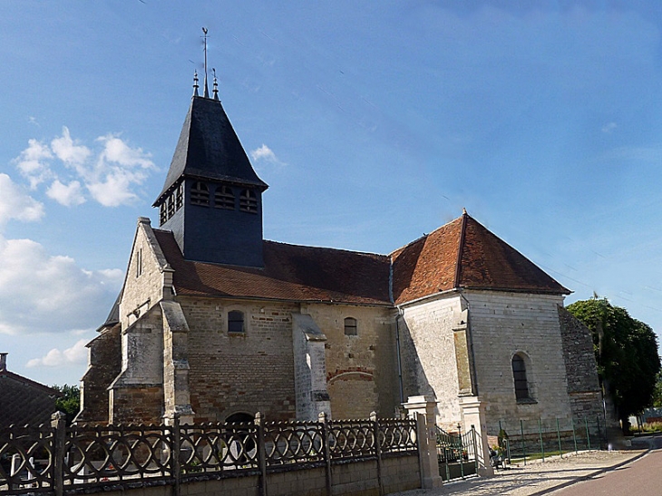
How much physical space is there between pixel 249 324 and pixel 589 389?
13140 millimetres

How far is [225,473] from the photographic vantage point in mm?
9766

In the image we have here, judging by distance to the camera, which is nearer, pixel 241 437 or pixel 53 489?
pixel 53 489

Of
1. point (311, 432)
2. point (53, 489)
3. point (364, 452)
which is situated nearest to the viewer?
point (53, 489)

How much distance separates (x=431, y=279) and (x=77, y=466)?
1688 cm

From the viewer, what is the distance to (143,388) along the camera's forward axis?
62.3ft

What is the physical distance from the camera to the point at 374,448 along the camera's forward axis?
12.5m

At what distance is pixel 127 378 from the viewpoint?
18875 millimetres

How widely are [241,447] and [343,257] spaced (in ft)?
57.0

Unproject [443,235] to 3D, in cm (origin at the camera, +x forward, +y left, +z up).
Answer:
(2550, -491, 55)

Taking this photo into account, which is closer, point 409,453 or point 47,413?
point 409,453

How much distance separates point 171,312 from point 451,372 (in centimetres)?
1011

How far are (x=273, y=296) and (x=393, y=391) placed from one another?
6.39 meters

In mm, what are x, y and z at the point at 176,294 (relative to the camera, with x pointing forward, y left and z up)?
(20094, 5295, -1584)

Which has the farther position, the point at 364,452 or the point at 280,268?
the point at 280,268

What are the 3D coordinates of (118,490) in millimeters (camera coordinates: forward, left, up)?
(8477, 3072, -3498)

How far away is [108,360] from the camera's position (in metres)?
22.8

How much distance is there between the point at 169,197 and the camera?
2480cm

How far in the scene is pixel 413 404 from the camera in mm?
14305

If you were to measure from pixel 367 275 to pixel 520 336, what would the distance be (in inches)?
286

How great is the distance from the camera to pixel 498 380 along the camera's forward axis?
21172mm

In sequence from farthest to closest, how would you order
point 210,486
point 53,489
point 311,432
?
point 311,432
point 210,486
point 53,489

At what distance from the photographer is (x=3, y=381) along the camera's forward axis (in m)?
28.5
